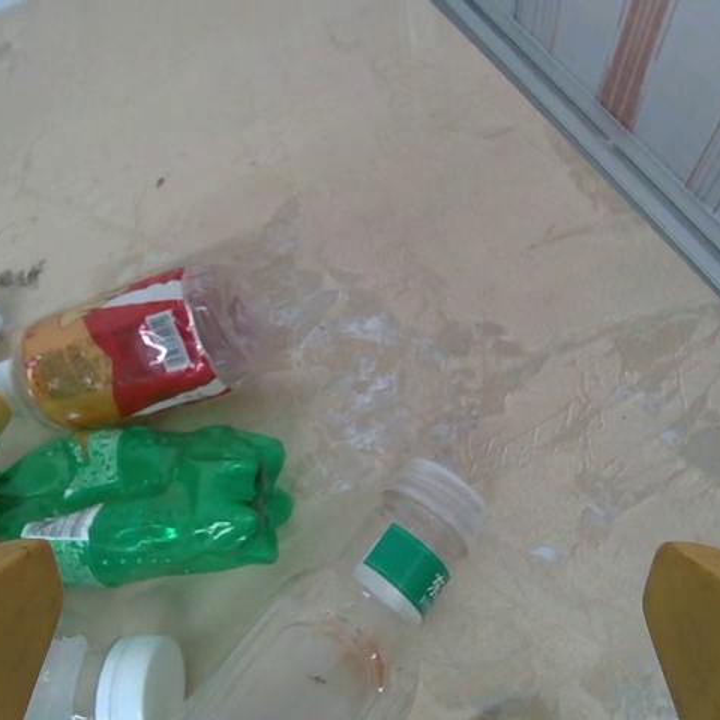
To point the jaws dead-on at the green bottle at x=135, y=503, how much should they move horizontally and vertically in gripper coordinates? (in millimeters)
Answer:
Left 86 millimeters and down 84 millimeters
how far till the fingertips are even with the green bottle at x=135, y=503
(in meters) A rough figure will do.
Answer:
0.11 meters
